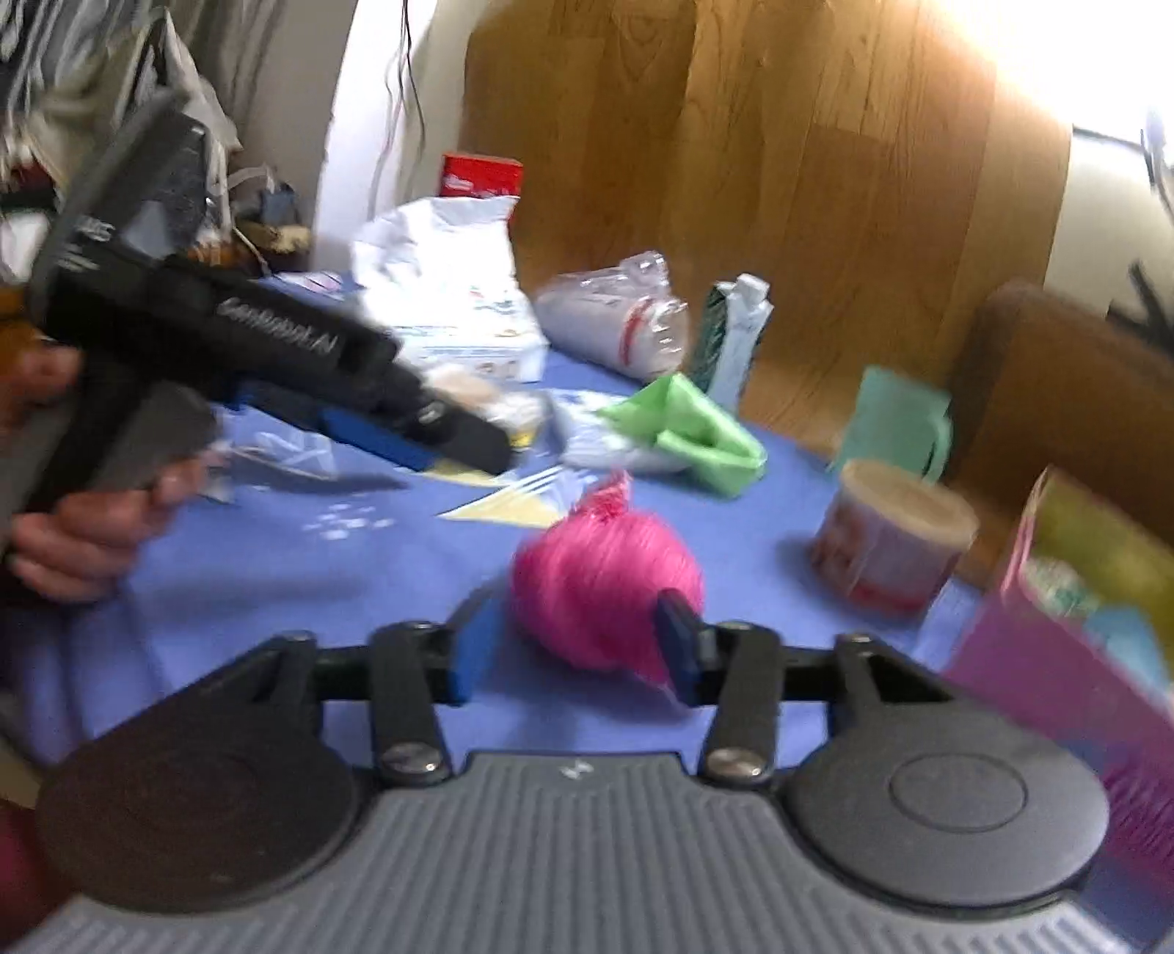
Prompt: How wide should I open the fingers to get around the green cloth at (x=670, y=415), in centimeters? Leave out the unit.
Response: 3.9

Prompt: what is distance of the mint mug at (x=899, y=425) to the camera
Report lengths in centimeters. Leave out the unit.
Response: 37.0

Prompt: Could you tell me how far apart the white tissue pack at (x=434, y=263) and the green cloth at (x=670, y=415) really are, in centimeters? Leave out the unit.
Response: 20.2

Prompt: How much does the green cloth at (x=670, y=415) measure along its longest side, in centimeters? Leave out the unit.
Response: 9.5

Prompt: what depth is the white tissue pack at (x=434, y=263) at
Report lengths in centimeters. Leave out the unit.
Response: 36.2

